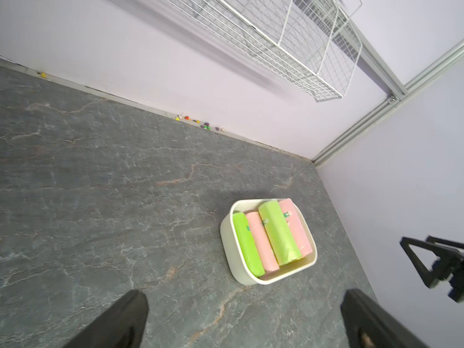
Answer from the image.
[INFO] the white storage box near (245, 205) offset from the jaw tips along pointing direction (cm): 33
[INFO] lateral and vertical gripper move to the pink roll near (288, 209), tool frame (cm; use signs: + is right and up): 12, -19
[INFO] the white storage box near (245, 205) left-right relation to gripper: right
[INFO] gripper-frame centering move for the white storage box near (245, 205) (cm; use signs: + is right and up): 1, -16
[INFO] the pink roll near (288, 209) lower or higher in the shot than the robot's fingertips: higher
